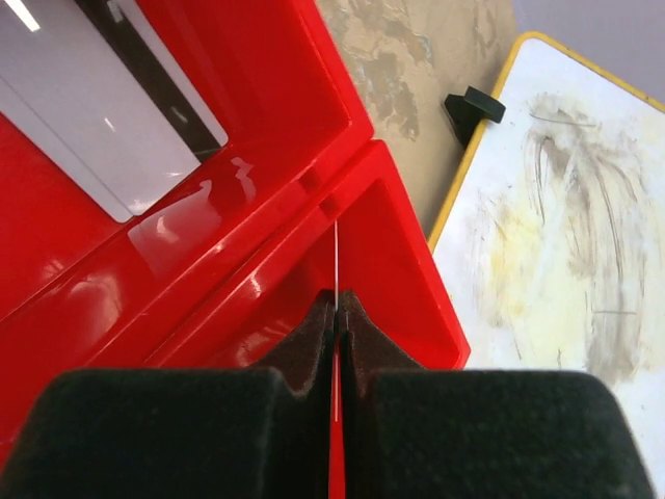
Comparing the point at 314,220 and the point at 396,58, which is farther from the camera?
the point at 396,58

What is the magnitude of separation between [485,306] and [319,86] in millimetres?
188

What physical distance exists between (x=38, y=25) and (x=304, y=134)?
0.304 feet

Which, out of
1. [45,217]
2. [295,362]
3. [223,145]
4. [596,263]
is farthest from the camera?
[596,263]

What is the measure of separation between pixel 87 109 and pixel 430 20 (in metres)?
0.233

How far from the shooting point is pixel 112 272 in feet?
0.415

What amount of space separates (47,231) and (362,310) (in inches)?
4.39

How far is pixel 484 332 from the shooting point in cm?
25.7

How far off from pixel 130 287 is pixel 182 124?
0.082 meters

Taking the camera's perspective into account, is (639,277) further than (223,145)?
Yes

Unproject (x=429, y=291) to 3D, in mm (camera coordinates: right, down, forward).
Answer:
(36, 15, 164)

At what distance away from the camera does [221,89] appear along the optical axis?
0.158 metres

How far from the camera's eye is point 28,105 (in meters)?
0.132

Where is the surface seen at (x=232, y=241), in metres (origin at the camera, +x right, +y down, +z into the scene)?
(-0.028, -0.004, 0.108)

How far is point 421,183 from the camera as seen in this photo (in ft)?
0.938

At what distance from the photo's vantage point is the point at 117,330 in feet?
0.307

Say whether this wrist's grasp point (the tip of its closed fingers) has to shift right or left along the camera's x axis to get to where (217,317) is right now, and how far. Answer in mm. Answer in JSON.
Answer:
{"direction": "left", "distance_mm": 30}

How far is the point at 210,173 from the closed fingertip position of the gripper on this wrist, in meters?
0.070

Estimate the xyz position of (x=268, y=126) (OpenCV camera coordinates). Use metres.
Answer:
(-0.027, -0.049, 0.154)

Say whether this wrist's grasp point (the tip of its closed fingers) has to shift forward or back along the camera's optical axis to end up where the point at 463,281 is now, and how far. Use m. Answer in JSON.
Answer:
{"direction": "forward", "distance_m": 0.111}

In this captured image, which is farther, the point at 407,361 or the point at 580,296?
the point at 580,296

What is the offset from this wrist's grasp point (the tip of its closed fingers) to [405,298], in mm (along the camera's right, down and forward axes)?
(30, 3, 26)

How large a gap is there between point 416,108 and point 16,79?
21.8cm

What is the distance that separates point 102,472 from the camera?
0.097 ft

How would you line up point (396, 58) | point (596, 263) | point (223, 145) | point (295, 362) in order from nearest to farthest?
1. point (295, 362)
2. point (223, 145)
3. point (396, 58)
4. point (596, 263)

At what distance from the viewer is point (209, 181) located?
0.502ft

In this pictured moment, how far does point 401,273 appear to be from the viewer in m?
0.166
